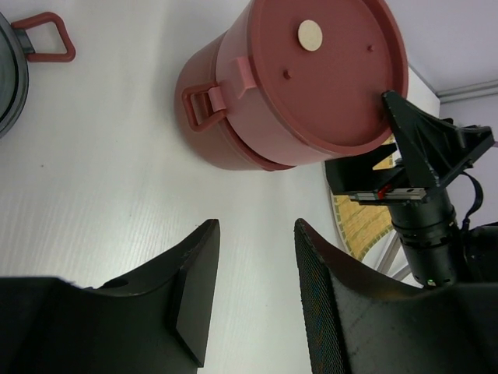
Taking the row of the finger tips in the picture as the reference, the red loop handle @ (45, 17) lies above it.
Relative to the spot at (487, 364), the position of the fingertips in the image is higher.
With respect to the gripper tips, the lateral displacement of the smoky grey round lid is 19 cm left.
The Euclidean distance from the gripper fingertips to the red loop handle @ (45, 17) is 25 cm.
